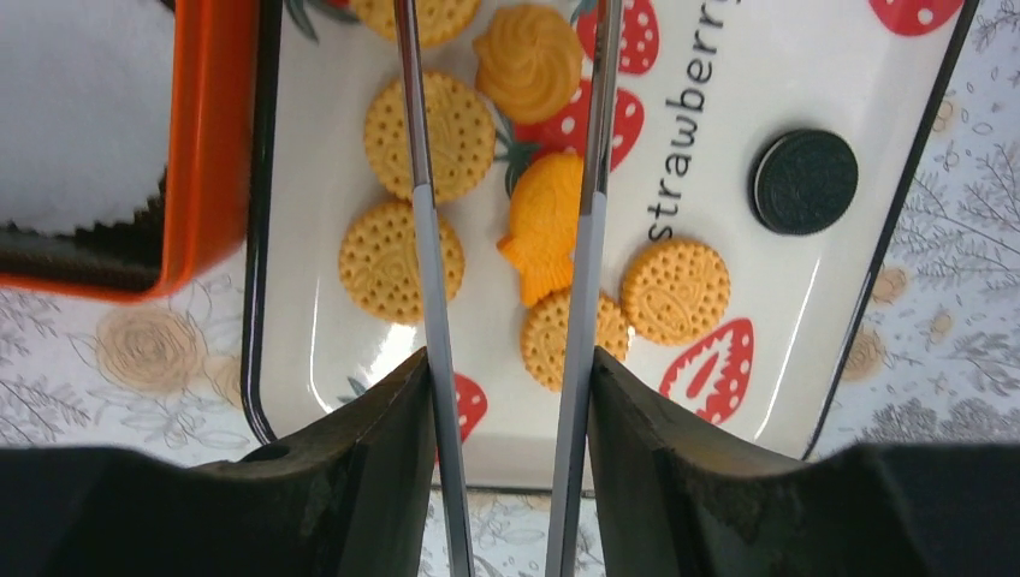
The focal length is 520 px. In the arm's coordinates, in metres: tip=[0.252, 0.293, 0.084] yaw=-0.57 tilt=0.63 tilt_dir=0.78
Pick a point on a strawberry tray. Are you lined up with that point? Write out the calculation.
Strawberry tray: pixel (259, 362)
Where the gripper would land, going straight down: (486, 292)
Error right in the image ≈ -0.091 m
Error up in the image ≈ -0.021 m
Image right, in the arm's axes = (cos(yaw), sin(yaw)) = (cos(-0.57), sin(-0.57)) = (0.842, -0.540)
Image up, in the arm's axes = (-sin(yaw), cos(yaw)) = (0.540, 0.842)
Move = error right × image right + error up × image up = -0.091 × (0.842, -0.540) + (-0.021) × (0.540, 0.842) = (-0.088, 0.031) m
Target = tip + move = (0.252, 0.293) + (-0.088, 0.031) = (0.164, 0.324) m
Distance to move = √((-0.088)² + 0.031²) = 0.093 m
Lined up (within 0.02 m)? 0.093 ≥ 0.02, so no
